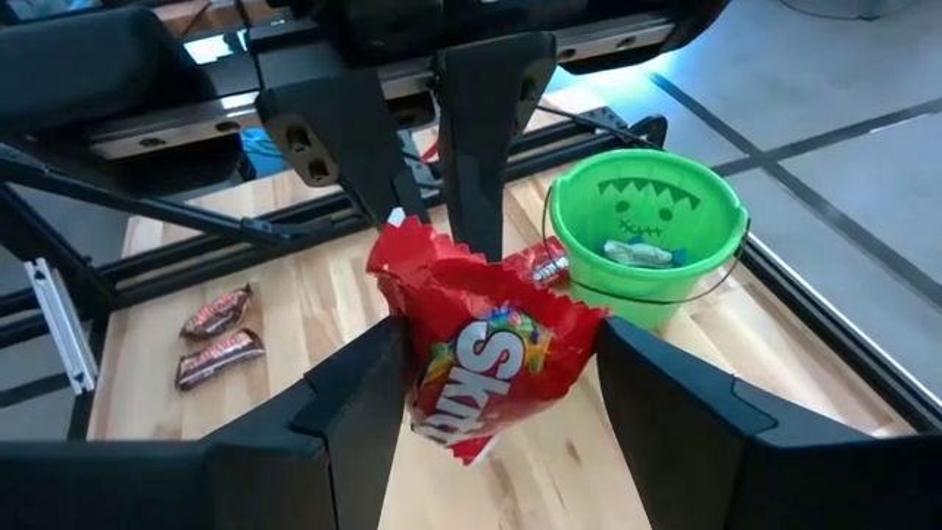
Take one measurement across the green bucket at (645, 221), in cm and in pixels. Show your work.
Actual size ≈ 16.8 cm
Edge pixels: (575, 283), (700, 165)
Apparent size = sqrt((700 - 575)^2 + (283 - 165)^2) = 172 px
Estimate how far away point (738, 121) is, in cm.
208.7
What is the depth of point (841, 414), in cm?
42.2
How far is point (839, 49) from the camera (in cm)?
237.8
